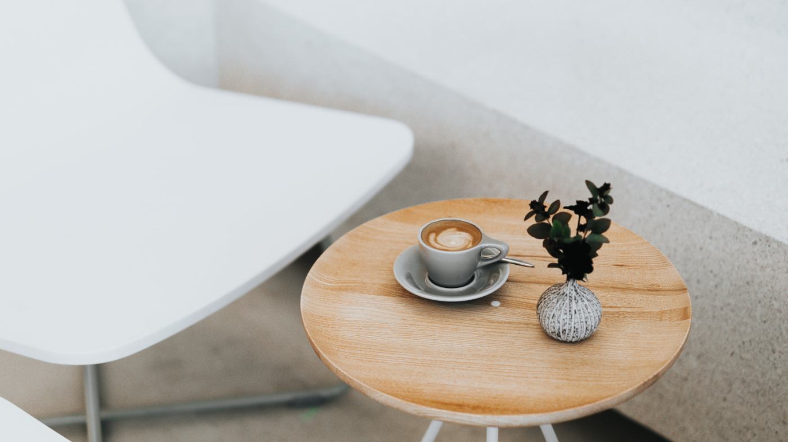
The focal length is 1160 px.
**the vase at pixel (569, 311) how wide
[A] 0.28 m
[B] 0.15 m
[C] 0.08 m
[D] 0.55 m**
C

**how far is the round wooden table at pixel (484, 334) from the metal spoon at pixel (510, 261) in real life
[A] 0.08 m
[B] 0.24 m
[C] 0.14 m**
C

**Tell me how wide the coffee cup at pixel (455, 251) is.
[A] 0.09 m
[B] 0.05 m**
A

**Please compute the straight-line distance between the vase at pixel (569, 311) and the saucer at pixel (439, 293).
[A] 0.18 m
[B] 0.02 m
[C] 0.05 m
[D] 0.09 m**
A

